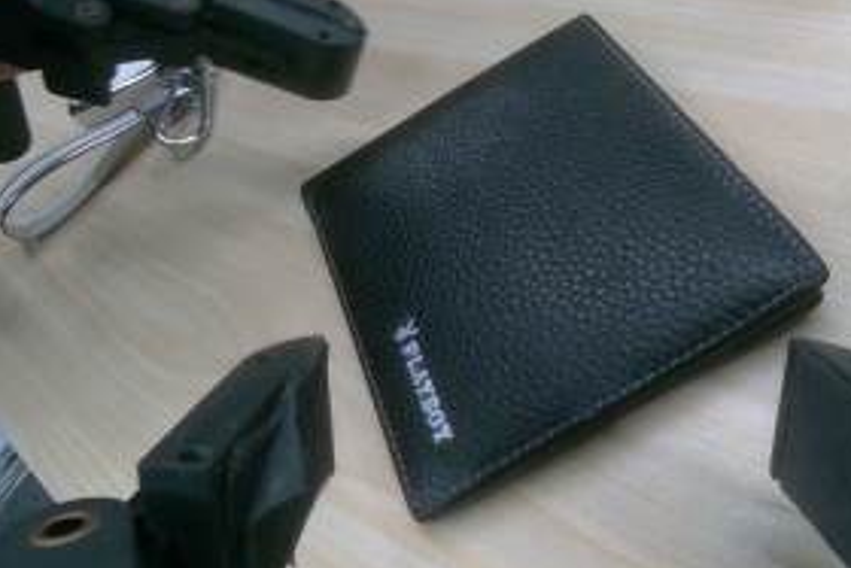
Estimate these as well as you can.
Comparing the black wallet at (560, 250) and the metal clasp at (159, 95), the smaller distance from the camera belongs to the black wallet.
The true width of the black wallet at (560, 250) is 10 centimeters.
